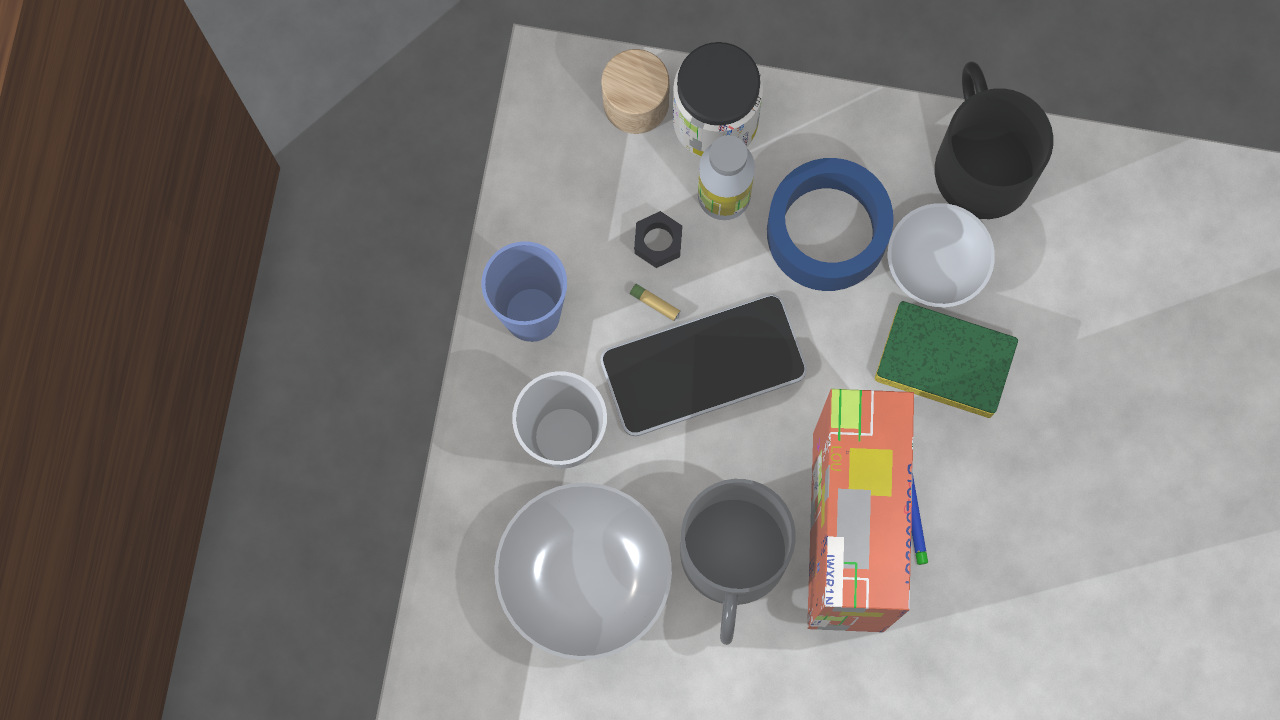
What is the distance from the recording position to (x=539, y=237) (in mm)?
1958

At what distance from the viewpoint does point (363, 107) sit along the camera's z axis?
8.815ft

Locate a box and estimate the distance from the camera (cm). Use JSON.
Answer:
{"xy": [861, 511], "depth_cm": 170.7}

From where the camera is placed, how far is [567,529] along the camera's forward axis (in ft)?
6.247

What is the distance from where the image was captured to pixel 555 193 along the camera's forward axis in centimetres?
196.6

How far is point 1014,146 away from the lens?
1966 millimetres

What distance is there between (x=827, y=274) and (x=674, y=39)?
86.2cm

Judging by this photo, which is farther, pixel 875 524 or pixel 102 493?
pixel 102 493

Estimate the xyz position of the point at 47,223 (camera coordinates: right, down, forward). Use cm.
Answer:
(-46.7, -10.8, 183.9)

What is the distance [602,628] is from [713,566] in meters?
0.104

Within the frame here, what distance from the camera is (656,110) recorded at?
6.330 feet

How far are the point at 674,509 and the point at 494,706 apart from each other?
21.7 cm

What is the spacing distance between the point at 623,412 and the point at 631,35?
34.90 inches

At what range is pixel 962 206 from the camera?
1942 mm

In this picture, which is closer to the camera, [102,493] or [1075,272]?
[1075,272]

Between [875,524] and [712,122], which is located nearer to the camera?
[875,524]

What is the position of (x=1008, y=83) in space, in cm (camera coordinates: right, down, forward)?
(42.5, -31.9, 268.6)

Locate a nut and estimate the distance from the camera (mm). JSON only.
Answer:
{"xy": [658, 223], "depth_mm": 1943}

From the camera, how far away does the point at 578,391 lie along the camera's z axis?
187.0cm
